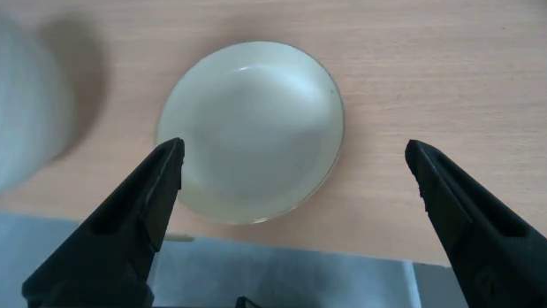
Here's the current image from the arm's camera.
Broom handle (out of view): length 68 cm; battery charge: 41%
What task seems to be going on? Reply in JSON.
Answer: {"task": "reaching for a round item on a wooden surface with a gripper"}
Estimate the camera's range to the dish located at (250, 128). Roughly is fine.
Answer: 23 centimetres
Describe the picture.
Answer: Two dark gripper fingers point toward a round, pale dish on a light wood surface, with a blurry whitish object at the left edge and a grey-blue area along the bottom.
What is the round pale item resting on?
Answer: It is resting on a light wooden surface.
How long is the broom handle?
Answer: 68 cm
